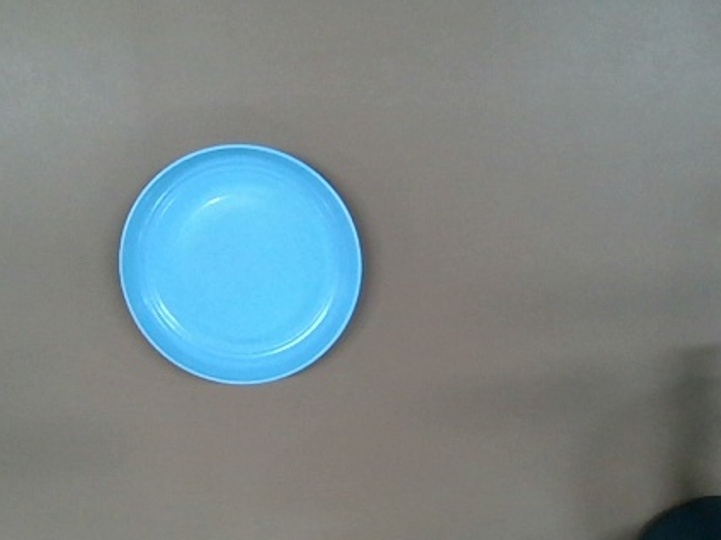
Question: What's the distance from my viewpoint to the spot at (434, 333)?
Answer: 57.4 centimeters from the camera.

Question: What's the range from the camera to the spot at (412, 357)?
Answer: 57.6 centimeters.

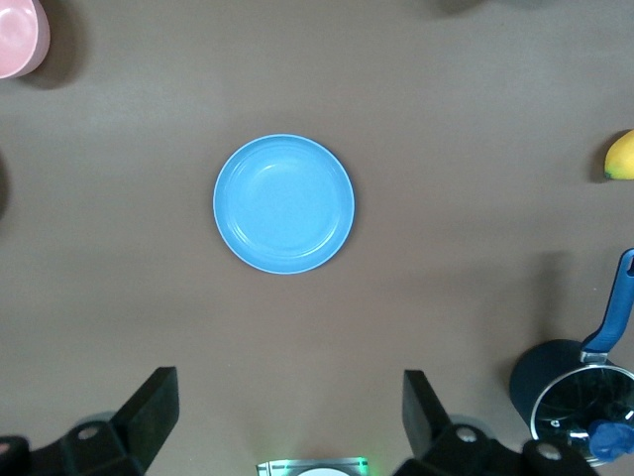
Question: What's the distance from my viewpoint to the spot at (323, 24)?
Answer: 50.0 centimeters from the camera.

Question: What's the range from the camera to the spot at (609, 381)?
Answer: 53.6 centimeters.

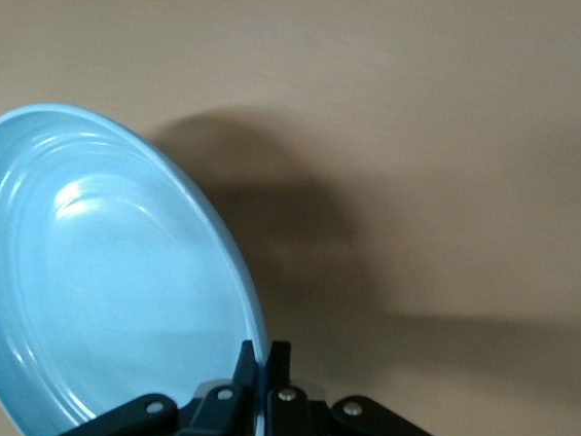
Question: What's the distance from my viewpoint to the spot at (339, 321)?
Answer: 19.0 centimeters from the camera.

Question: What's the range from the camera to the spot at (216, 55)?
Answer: 18.7 centimeters.

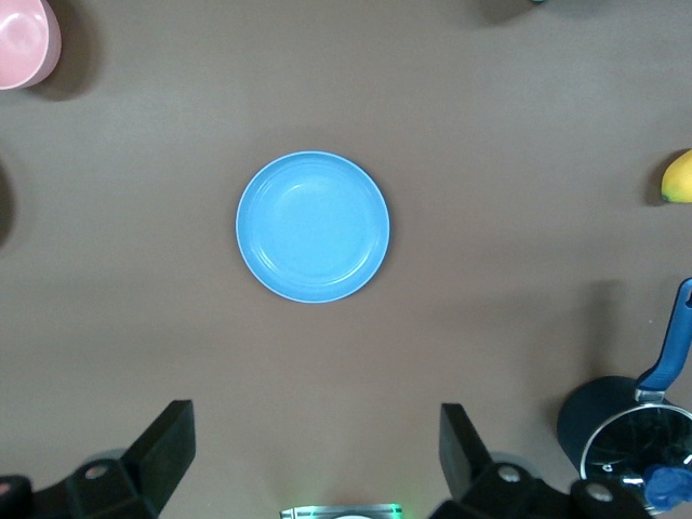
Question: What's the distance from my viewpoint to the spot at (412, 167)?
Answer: 54.0 centimeters from the camera.

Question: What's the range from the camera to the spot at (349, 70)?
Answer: 51.4 centimeters.

